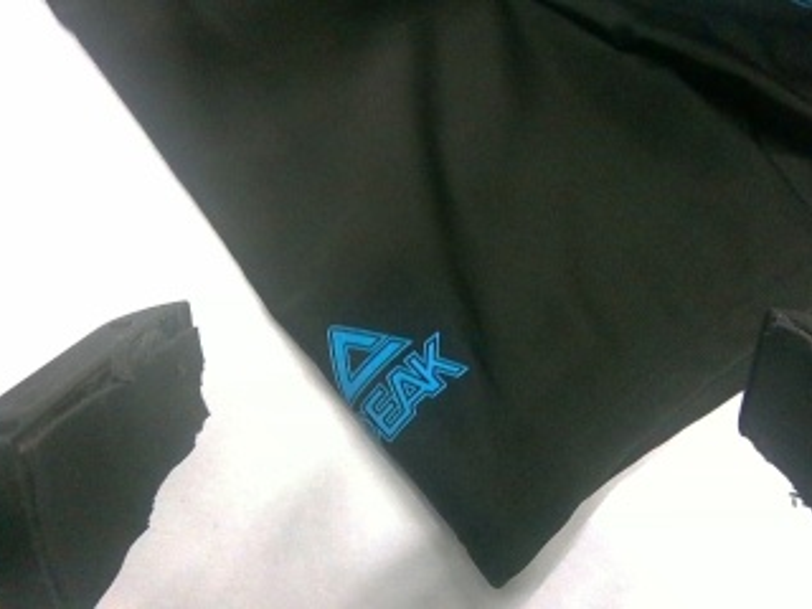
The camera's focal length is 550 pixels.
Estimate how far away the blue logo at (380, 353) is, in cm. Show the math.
Real size ≈ 2.5 cm
Edge pixels: (356, 328), (422, 399)
Size in pixels = √((422 − 356)² + (399 − 328)²) = 97 px
Depth = focal length × real size ÷ size in pixels = 550 × 2.5 ÷ 97 = 14.2 cm
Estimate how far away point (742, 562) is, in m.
0.129
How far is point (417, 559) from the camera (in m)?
0.120
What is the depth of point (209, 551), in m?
0.116
